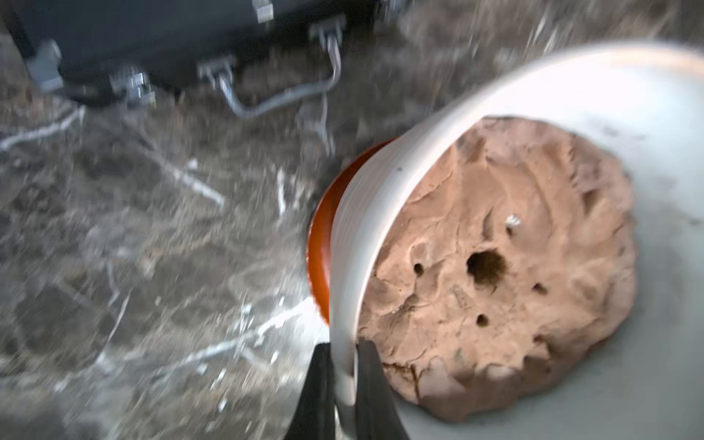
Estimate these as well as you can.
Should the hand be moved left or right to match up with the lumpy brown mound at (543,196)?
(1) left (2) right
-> (2) right
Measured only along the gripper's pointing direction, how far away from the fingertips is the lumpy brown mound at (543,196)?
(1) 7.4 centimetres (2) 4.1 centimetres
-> (2) 4.1 centimetres
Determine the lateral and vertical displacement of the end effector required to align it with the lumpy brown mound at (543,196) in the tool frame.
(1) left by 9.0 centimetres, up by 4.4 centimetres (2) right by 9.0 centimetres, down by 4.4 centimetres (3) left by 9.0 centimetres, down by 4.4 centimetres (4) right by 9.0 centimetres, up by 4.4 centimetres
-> (4) right by 9.0 centimetres, up by 4.4 centimetres
